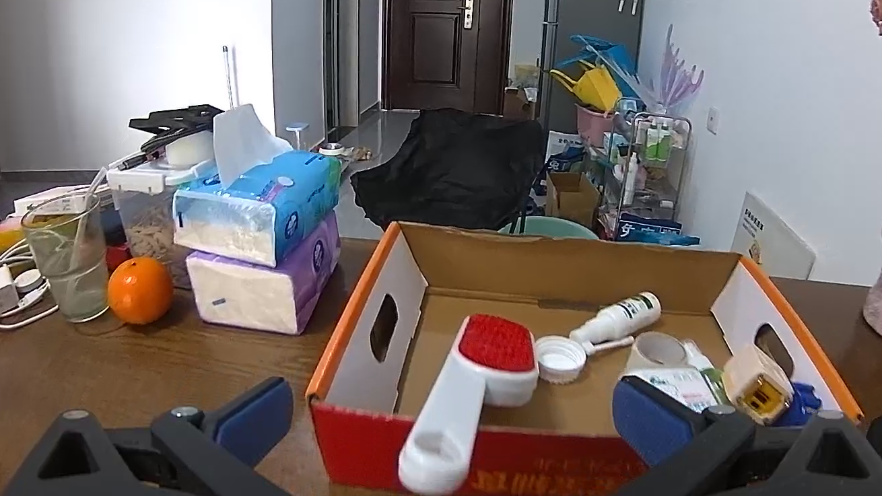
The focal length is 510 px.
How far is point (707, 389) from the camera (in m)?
0.294
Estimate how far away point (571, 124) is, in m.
2.808
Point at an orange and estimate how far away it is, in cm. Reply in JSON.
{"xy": [140, 286], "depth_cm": 37.4}
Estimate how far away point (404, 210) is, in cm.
155.0
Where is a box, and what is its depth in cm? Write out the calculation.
Position in the image: (570, 195)
Edges: (547, 192), (597, 204)
Size in pixels = sqrt((597 - 547)**2 + (204 - 192)**2) = 51 px
Actual size ~ 22.5 cm
Distance = focal length * actual size / size in pixels = 510 * 22.5 / 51 = 225.0 cm
